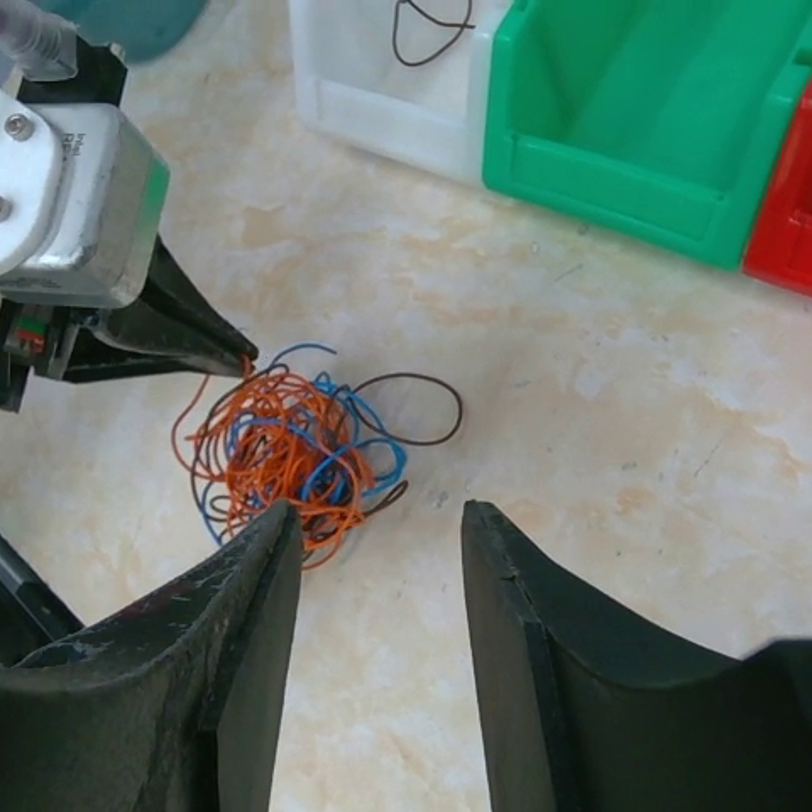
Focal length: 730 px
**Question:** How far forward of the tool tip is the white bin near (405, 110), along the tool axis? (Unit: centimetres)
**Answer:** approx. 25.5 centimetres

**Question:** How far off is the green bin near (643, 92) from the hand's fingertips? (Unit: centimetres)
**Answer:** approx. 29.0 centimetres

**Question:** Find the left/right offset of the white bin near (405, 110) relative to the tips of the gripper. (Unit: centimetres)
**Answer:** right 0.6 centimetres

